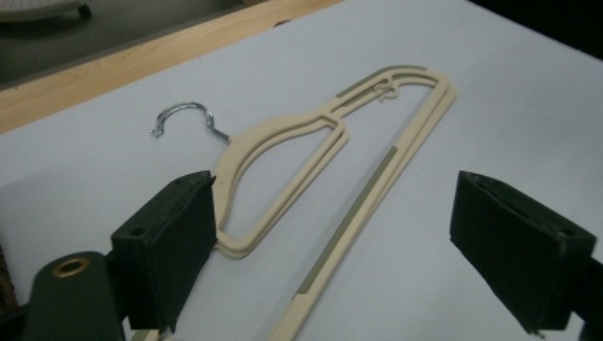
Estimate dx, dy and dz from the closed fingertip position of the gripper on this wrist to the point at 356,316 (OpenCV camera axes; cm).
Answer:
(2.5, 8.5, 8.2)

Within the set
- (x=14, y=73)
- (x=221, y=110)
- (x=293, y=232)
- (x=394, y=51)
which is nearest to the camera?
(x=293, y=232)

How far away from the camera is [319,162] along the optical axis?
0.875ft

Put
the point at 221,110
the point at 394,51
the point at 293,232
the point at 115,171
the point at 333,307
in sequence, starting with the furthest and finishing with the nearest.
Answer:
the point at 394,51, the point at 221,110, the point at 115,171, the point at 293,232, the point at 333,307

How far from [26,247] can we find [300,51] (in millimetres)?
312

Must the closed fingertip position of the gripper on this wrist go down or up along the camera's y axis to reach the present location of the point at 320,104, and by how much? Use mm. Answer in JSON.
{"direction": "up", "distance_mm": 74}

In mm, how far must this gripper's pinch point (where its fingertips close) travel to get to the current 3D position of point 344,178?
148

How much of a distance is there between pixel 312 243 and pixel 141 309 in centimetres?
16.5

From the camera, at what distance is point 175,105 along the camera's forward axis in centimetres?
30.1

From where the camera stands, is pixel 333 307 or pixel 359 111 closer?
pixel 333 307

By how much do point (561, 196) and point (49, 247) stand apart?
39.8 cm

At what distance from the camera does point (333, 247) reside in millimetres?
215

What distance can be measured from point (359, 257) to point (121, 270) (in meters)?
0.178

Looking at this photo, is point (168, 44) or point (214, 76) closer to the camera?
point (214, 76)

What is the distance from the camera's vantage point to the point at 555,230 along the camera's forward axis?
0.063 m

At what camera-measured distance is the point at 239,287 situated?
203mm

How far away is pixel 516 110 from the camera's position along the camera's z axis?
32.2cm

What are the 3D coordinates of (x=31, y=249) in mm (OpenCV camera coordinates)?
(-186, 54, 211)

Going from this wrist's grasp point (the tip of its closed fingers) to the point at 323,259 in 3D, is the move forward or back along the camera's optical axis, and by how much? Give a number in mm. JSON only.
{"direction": "forward", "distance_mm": 97}

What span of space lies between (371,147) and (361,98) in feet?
0.212

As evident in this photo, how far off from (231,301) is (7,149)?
0.237 m

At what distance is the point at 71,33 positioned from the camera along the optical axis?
1.416 metres

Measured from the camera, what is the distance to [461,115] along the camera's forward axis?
312mm

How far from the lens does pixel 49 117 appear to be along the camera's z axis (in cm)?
28.4

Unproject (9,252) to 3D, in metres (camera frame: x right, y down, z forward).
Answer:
(-0.199, 0.056, 0.209)

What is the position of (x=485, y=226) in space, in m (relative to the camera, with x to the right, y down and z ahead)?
(0.049, 0.015, 0.081)
